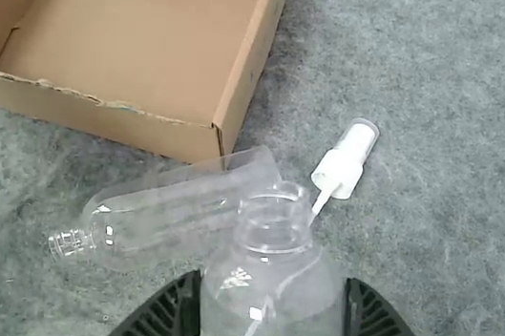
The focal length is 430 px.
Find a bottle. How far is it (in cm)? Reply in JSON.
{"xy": [271, 291], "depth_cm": 12.5}
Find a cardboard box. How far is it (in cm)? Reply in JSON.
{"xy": [153, 71], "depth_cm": 26.7}
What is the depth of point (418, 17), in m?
0.29
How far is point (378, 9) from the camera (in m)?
0.29
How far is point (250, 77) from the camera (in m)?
0.23
